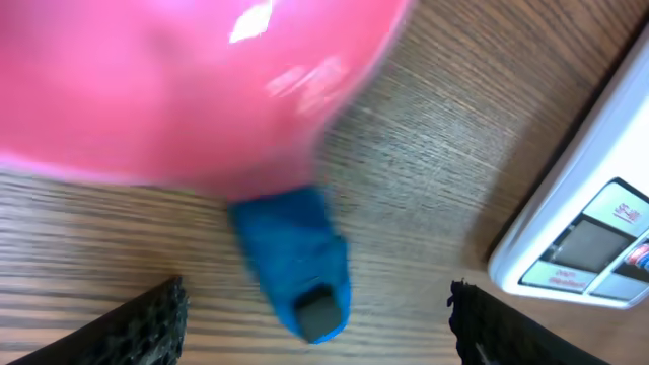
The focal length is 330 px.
[INFO] the scale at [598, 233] depth along approach from fingertips: 4.5cm
[INFO] the pink scoop z distance from camera: 7.4cm
[INFO] the pink scoop side relative to gripper (left/right): left
[INFO] EE vertical move in image to aim at the pink scoop: up
[INFO] finger alignment to the blue handle: 0.8cm left, 0.9cm up
[INFO] sideways move to the scale: 11.8cm right
